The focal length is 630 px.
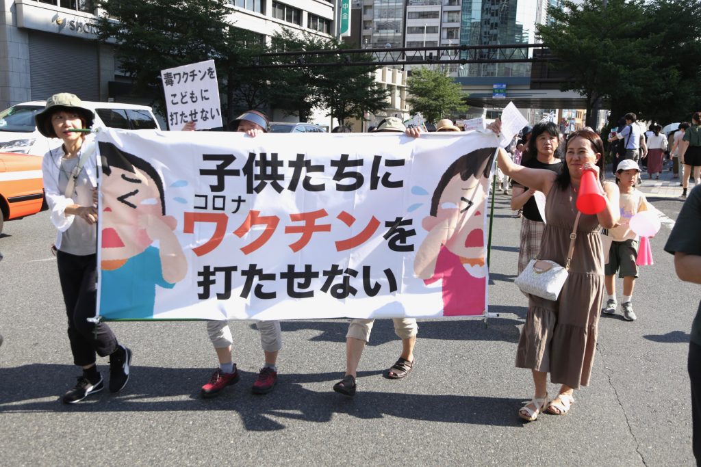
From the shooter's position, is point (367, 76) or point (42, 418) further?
point (367, 76)

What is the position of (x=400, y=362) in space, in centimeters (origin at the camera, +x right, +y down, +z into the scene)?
(36, 91, 444)

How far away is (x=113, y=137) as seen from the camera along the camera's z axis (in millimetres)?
3783

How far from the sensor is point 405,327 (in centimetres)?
430

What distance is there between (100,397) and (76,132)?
1640mm

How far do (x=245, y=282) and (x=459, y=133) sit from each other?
164 centimetres

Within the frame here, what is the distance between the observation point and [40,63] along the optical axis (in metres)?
29.3

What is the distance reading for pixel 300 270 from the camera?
12.8ft

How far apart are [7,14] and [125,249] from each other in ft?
94.8

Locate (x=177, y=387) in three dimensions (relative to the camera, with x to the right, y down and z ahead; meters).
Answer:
(-1.13, 1.01, 4.10)

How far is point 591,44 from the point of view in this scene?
80.9 ft

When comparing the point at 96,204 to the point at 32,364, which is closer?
the point at 96,204

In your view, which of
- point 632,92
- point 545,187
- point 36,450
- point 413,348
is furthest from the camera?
point 632,92

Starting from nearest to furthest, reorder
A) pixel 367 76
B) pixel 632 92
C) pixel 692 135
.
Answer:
pixel 692 135
pixel 632 92
pixel 367 76

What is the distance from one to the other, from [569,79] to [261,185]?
28247 mm

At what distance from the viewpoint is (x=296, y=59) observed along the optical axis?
3925cm

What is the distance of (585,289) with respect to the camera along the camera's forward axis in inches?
142

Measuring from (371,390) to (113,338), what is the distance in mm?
1678

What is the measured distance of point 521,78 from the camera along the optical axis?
62.0m

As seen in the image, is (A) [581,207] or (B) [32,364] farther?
(B) [32,364]

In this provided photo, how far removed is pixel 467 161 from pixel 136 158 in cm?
207

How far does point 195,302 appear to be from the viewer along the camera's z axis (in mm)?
3844

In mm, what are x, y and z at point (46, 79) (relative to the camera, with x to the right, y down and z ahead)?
(-14507, -7343, 29797)
